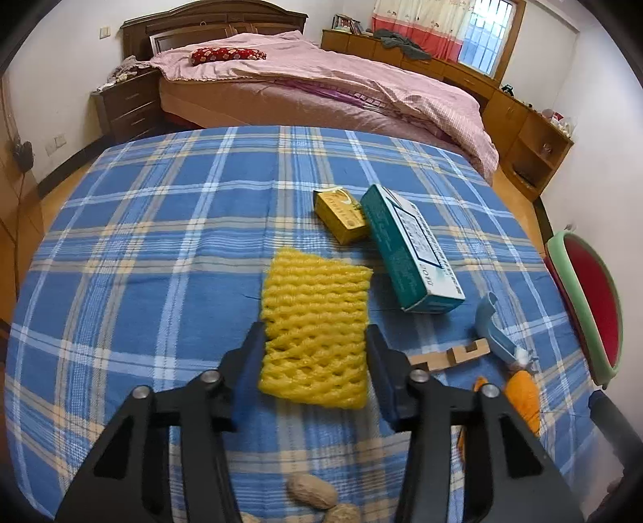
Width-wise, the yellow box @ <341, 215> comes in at 1.2in.
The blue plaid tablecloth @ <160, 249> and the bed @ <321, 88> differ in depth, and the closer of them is the blue plaid tablecloth.
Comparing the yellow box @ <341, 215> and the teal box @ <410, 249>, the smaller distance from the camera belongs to the teal box.
